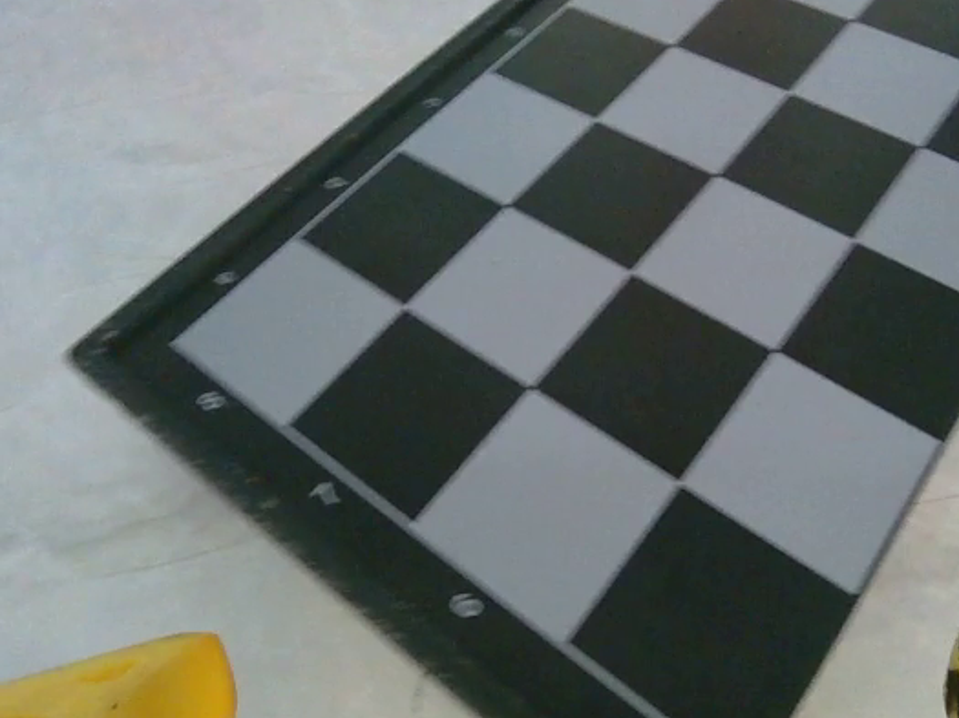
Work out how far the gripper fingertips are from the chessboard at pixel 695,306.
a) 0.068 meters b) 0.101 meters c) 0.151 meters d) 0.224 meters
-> b) 0.101 meters
